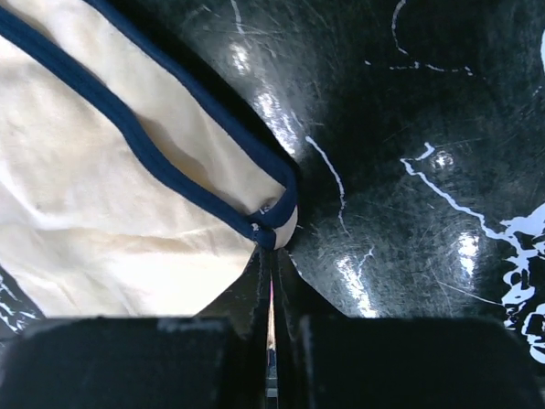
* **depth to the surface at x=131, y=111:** 13 cm.
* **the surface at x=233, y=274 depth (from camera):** 16 cm.
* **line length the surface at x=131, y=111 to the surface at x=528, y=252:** 15 cm.
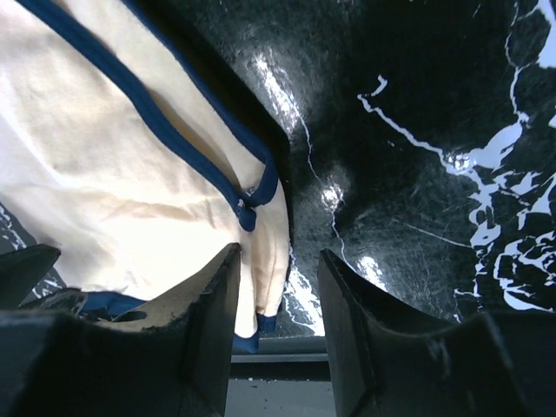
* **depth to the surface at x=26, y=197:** 18 cm.
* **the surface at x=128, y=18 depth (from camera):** 12 cm.
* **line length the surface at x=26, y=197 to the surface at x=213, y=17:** 14 cm.
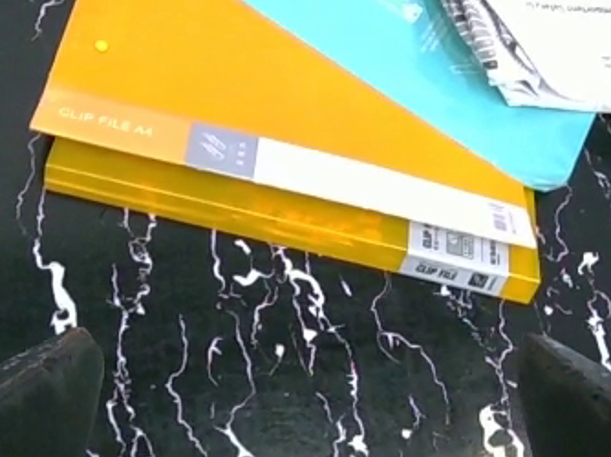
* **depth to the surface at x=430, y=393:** 43 cm.
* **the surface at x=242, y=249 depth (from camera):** 44 cm.
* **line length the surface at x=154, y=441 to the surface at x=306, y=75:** 25 cm.
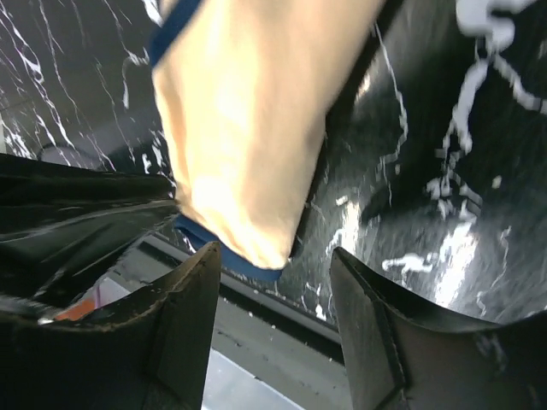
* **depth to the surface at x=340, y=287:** 12 cm.
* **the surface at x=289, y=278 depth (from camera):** 21 cm.
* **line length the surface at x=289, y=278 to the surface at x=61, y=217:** 13 cm.
